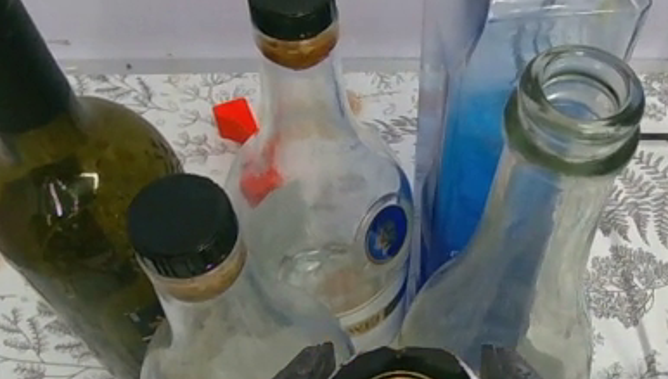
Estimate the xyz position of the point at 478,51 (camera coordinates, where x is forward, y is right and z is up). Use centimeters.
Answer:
(22.6, 4.4, 4.1)

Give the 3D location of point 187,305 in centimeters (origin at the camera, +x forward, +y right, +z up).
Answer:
(22.0, -4.2, -3.4)

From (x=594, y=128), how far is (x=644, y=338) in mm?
329

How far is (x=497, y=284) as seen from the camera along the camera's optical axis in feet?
0.720

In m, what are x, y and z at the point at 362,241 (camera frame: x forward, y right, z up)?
(0.321, 0.013, -0.023)

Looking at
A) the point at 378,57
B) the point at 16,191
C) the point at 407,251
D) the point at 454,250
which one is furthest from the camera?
the point at 378,57

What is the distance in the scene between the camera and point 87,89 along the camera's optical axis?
57.8 centimetres

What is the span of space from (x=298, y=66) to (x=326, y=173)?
0.054 meters

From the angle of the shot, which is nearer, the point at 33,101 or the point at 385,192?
the point at 33,101

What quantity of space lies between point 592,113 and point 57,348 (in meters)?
0.391

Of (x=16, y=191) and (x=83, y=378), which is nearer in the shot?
(x=16, y=191)

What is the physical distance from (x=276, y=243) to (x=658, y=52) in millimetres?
400

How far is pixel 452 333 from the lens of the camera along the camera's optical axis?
249mm

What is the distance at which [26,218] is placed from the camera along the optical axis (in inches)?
10.86

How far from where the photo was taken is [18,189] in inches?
10.76

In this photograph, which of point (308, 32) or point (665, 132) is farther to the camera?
point (665, 132)

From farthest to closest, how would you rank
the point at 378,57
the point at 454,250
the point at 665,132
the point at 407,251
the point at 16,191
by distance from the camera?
the point at 378,57 → the point at 665,132 → the point at 407,251 → the point at 454,250 → the point at 16,191

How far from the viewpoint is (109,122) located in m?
0.281

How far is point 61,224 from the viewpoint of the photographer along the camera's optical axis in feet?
0.903

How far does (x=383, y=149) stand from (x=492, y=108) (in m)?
0.096

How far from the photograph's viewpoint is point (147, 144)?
289 millimetres

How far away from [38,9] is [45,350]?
0.255 m

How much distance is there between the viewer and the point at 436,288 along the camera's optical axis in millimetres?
260
